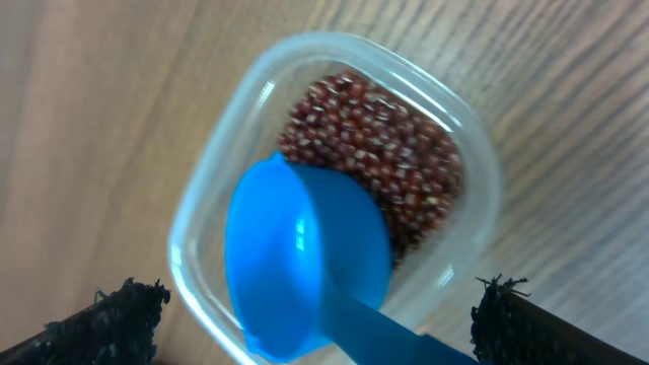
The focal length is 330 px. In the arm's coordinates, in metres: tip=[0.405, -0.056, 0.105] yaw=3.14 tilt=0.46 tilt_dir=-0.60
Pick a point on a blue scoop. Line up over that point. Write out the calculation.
Blue scoop: pixel (305, 243)
Spot straight below the gripper: (370, 238)
Gap right in the image ≈ -0.042 m
Gap up in the image ≈ -0.015 m
Image right, in the arm's axes = (cos(yaw), sin(yaw)) = (cos(3.14), sin(3.14)) = (-1.000, 0.002)
Image up, in the arm's axes = (-sin(yaw), cos(yaw)) = (-0.002, -1.000)
Move = gap right × image right + gap up × image up = -0.042 × (-1.000, 0.002) + (-0.015) × (-0.002, -1.000) = (0.042, 0.015) m
Goal = tip + move = (0.405, -0.056) + (0.042, 0.015) = (0.447, -0.041) m
Distance to move = √(0.042² + 0.015²) = 0.045 m
Lined up already (within 0.02 m)? 0.045 ≥ 0.02, so no
